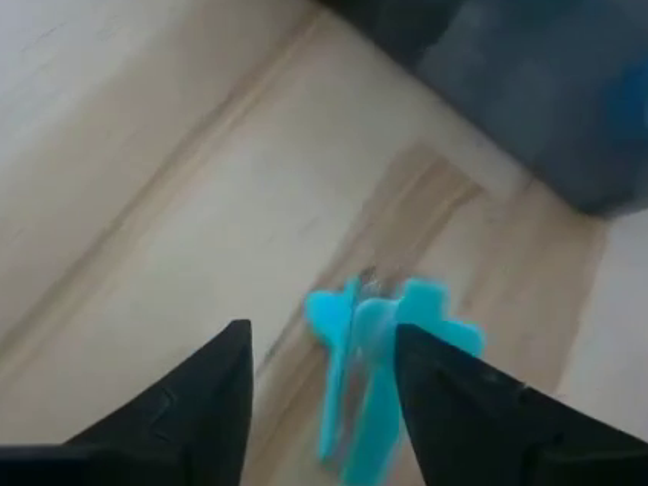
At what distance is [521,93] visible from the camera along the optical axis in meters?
0.175

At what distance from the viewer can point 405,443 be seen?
5.63 inches

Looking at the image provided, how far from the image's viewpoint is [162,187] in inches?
5.56

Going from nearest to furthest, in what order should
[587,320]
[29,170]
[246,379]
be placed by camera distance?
[246,379], [29,170], [587,320]

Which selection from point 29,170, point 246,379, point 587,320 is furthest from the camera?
point 587,320

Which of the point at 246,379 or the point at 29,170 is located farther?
the point at 29,170

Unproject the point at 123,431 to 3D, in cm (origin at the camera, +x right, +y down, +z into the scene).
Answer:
(-2.5, 2.3, 5.9)

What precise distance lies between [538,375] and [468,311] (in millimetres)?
32

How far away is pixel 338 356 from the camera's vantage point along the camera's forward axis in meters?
0.140

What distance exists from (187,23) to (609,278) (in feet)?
0.587

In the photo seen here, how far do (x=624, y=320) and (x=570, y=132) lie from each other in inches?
2.88

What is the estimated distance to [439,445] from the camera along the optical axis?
84 mm

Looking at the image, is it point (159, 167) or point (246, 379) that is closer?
point (246, 379)

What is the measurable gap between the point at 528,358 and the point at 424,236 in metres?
0.053

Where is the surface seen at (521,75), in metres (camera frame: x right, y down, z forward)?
(0.065, -0.055, 0.170)

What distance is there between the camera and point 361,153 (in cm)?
17.3

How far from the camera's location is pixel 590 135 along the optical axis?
17.4cm

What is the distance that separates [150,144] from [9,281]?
0.055 meters

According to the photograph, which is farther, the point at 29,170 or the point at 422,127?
the point at 422,127

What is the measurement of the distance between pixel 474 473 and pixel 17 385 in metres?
0.101

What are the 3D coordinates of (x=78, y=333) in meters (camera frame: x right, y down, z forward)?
(-0.062, 0.023, 0.119)

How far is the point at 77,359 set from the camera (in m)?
0.117

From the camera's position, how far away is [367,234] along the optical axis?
16.3cm
